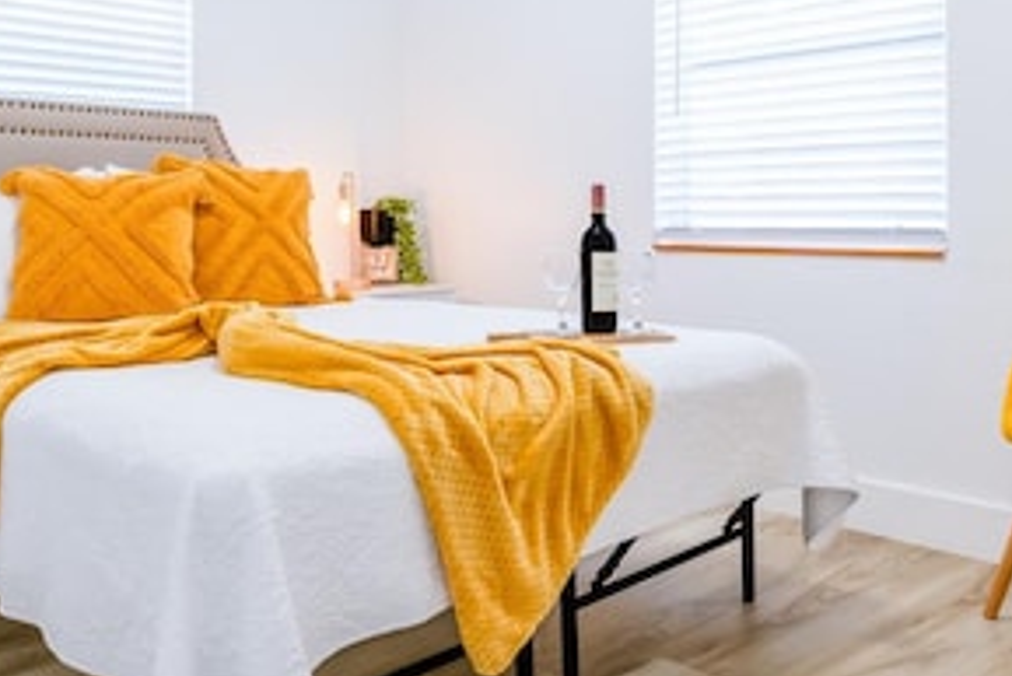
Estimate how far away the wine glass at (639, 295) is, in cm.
273.6
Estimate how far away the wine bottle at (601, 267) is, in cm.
261.3
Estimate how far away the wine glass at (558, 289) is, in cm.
418.4
